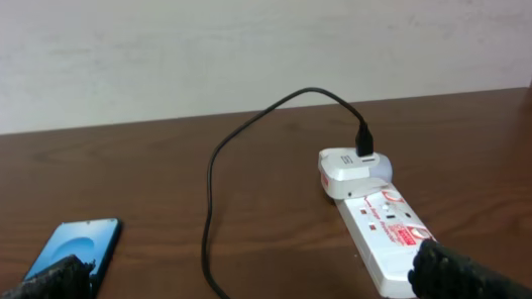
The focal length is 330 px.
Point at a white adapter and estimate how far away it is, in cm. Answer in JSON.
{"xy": [389, 231], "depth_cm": 29.6}
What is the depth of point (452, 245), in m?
0.308
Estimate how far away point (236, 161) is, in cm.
47.0
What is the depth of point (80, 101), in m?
0.584
